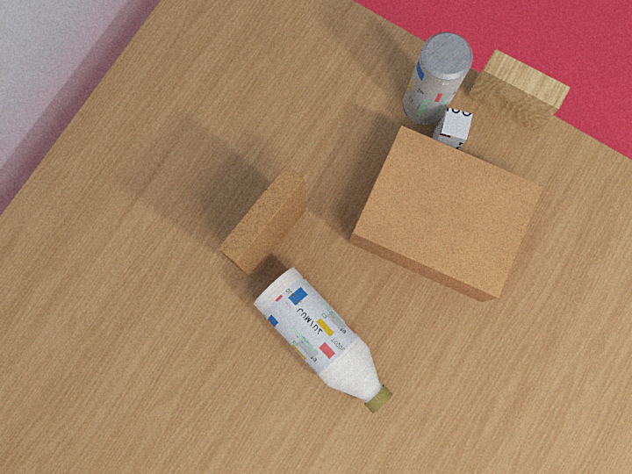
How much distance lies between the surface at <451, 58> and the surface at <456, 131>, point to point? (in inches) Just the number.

3.3

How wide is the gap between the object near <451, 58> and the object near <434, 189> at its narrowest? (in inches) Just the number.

1.4

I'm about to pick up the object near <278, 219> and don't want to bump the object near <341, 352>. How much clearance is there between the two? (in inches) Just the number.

1.1

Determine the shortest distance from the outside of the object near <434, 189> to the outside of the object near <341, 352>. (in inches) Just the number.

2.7

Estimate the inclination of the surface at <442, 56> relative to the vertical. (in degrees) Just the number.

90

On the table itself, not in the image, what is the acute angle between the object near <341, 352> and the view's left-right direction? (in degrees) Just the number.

47

